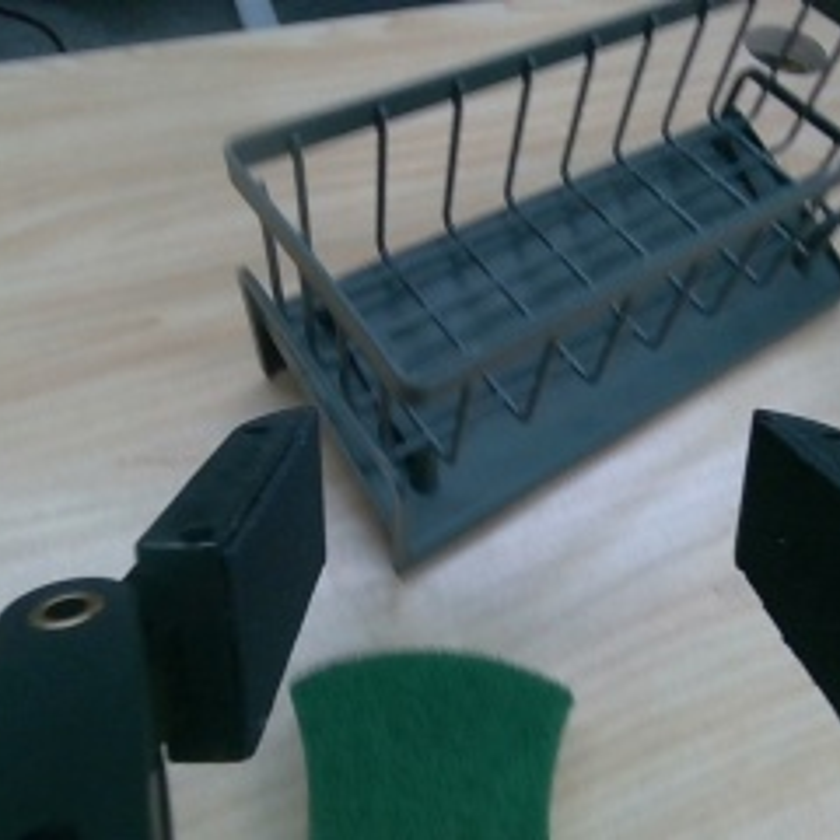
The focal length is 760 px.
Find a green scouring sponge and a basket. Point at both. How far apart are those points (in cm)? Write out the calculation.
Green scouring sponge: at (432, 726), depth ≈ 19.7 cm
Basket: at (561, 222), depth ≈ 29.7 cm
Difference in the image plane ≈ 16.4 cm
Depth difference = 29.7 − 19.7 = 10.0 cm
Total distance = √(difference in the image plane² + depth difference²) = √(16.4² + 10.0²) = 19.2 cm
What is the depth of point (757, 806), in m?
0.220
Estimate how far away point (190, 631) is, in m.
0.071
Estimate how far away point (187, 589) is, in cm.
7.0
